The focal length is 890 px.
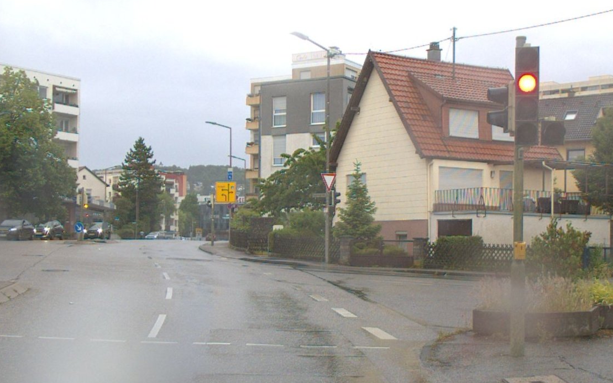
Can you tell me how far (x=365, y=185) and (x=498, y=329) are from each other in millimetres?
25693

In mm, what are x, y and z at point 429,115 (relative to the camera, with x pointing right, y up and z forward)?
(5397, 3159, 39330)

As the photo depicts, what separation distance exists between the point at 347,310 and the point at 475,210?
1965 centimetres

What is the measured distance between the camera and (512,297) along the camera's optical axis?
11916 mm

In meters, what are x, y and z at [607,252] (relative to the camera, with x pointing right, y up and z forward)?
(10.43, -2.01, 30.97)

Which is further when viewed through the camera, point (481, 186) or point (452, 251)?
point (481, 186)

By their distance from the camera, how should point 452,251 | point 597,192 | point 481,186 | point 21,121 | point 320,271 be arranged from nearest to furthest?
point 320,271 < point 452,251 < point 481,186 < point 597,192 < point 21,121

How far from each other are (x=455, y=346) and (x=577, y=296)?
1.97 m

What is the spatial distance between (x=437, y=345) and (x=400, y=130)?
28.8m

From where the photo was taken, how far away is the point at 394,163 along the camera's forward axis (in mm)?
39829

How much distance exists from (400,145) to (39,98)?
47.9 m

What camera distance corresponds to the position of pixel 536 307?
11.8m

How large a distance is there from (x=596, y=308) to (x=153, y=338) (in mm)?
5901

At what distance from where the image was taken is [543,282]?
41.2 feet

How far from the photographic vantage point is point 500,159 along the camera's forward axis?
3921cm

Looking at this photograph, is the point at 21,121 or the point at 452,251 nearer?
the point at 452,251

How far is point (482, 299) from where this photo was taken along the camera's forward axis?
12060mm

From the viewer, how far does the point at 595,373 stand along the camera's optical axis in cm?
878

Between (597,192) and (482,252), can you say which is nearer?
(482,252)

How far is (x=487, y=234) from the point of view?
35.0 metres

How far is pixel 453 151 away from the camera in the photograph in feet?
126

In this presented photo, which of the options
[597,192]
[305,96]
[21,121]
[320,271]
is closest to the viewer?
[320,271]

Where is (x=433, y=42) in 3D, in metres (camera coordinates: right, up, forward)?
(6.11, 6.83, 43.29)
